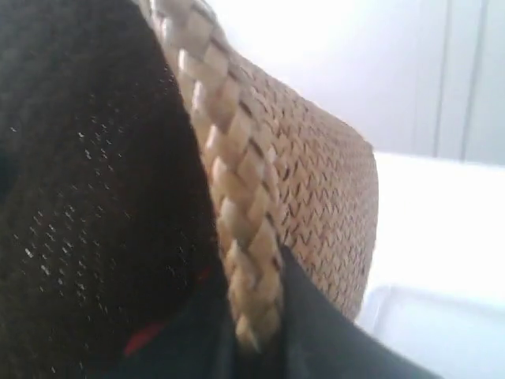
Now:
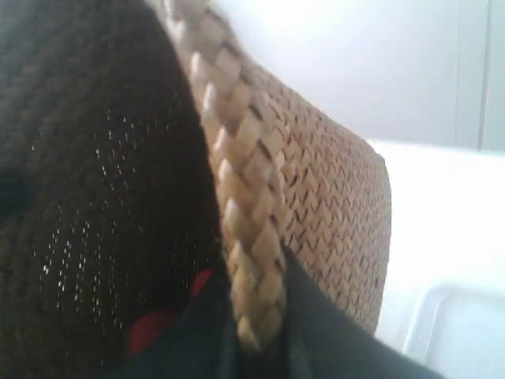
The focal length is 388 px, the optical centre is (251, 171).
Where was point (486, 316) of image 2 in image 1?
[433, 292]
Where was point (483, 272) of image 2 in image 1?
[431, 250]
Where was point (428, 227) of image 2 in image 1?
[381, 210]
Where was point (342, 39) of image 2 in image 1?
[300, 27]
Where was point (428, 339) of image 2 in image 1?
[378, 316]
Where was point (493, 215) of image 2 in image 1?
[443, 196]
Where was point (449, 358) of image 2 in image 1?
[397, 334]
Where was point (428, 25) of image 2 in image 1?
[382, 13]
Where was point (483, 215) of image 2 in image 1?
[433, 197]
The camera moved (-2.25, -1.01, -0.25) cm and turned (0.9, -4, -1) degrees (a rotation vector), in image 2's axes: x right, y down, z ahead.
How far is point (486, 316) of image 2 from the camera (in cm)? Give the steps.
Same point in image 1: (433, 292)
Lens distortion: small
Corrected for the turn = (433, 292) rotated by (-0.9, 4, 1) degrees = (466, 307)
Parallax in x = 466 − 486 = -20 px
Pixels from centre = 466 − 251 = 215 px
Depth = (focal length × move right − pixels from centre × move ahead) / parallax = (388 × (-2.25) − 215 × (-0.25)) / (-20) = (-873 − (-53.75)) / (-20) = -819.25 / (-20) = 41.0 cm
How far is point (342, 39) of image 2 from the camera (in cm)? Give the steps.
Same point in image 1: (300, 27)
Lens distortion: small
Corrected for the turn = (300, 27) rotated by (-0.9, 4, 1) degrees = (330, 33)
Parallax in x = 330 − 342 = -12 px
Pixels from centre = 330 − 251 = 79 px
Depth = (focal length × move right − pixels from centre × move ahead) / parallax = (388 × (-2.25) − 79 × (-0.25)) / (-12) = (-873 − (-19.75)) / (-12) = -853.25 / (-12) = 71.1 cm
